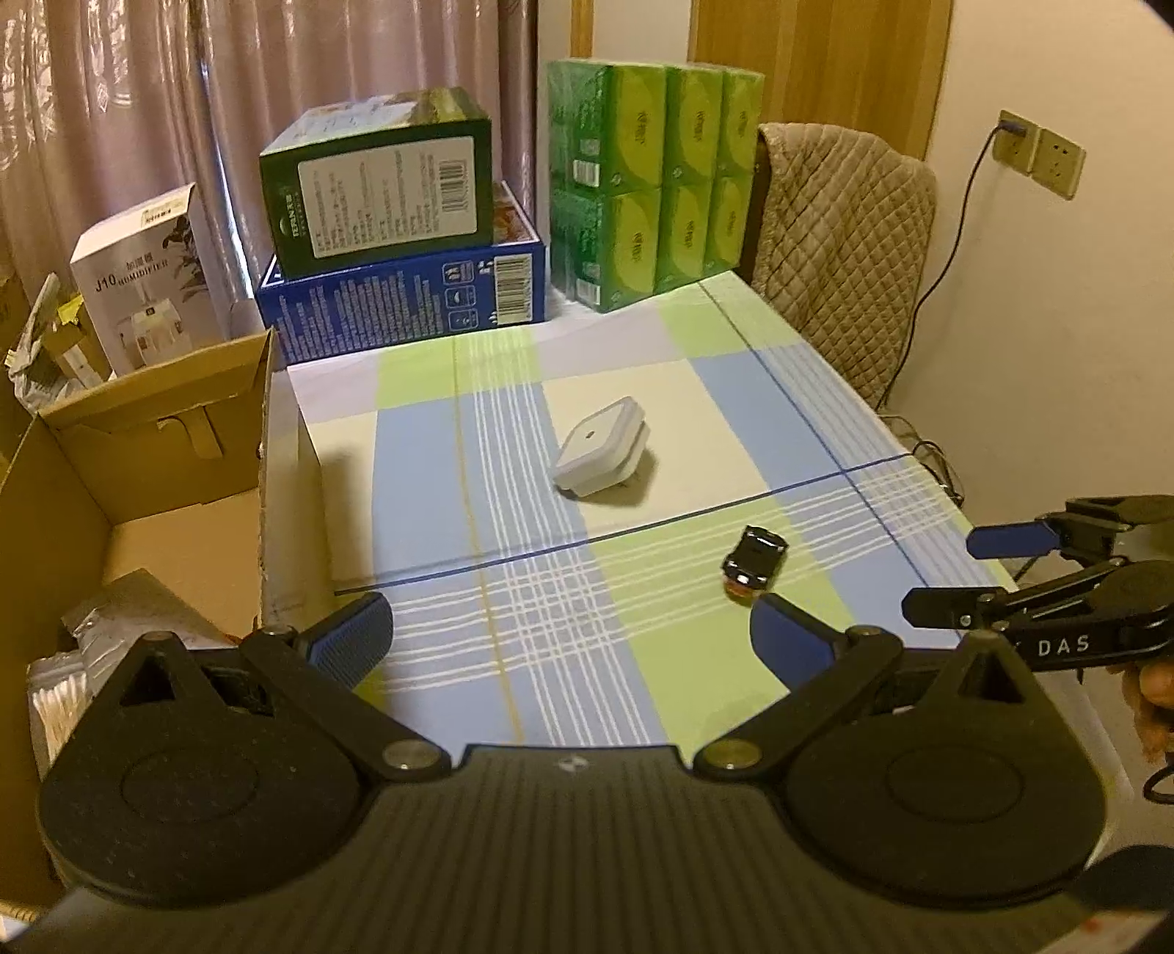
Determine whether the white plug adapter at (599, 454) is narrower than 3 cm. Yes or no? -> No
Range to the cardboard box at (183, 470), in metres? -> The camera is 0.337 m from the cardboard box at (183, 470).
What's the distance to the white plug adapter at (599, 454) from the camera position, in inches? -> The camera is 13.7 in from the white plug adapter at (599, 454).
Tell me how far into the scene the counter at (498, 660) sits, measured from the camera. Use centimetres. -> Estimated at 30.1 cm.
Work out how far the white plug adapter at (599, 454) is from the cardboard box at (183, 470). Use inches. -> They're about 12.3 in apart.
